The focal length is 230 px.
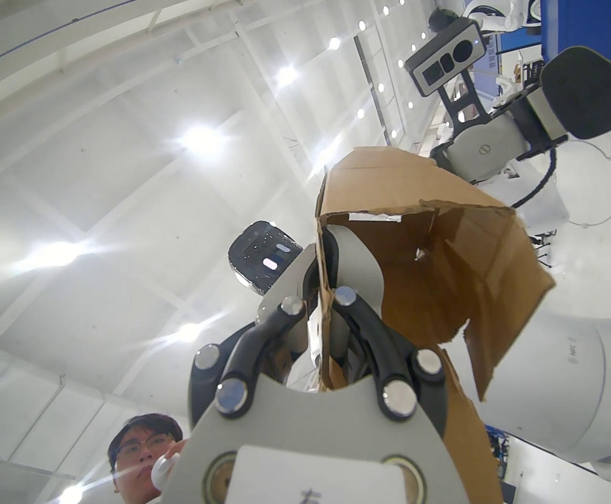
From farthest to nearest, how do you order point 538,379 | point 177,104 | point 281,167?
point 281,167 > point 177,104 > point 538,379

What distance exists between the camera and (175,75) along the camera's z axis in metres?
3.059

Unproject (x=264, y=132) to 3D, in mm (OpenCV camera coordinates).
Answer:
(-762, -1869, 3867)

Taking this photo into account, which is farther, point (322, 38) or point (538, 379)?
point (322, 38)

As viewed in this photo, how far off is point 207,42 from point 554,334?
462.9 centimetres

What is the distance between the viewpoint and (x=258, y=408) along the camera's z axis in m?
0.058

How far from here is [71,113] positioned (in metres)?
2.494

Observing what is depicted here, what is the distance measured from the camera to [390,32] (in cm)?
522.5

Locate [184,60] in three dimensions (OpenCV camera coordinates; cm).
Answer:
(-179.1, -258.9, 308.0)

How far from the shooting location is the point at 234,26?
337.8 cm

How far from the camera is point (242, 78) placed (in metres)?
3.551

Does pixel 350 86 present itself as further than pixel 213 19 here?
Yes

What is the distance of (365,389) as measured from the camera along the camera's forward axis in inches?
2.36

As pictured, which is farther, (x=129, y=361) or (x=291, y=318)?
(x=129, y=361)

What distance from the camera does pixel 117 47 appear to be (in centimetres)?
257.8

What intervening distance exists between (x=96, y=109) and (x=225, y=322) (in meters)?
3.456

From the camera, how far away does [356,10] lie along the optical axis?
15.263 ft

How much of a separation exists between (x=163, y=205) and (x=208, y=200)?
2.083ft

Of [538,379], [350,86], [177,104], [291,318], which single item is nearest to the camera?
[291,318]

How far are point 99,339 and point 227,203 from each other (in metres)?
2.824

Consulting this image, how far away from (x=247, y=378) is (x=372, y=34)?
6983 mm

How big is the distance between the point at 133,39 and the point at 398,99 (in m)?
5.481

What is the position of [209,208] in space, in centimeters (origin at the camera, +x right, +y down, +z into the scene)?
(-157.6, -53.2, 357.3)
